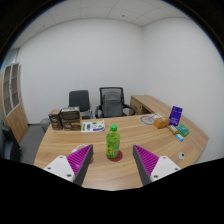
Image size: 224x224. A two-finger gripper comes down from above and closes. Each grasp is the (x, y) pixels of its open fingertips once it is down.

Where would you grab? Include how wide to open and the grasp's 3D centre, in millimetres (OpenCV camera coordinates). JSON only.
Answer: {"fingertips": [[105, 134], [121, 131]], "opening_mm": 71, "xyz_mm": [6, 89, 361]}

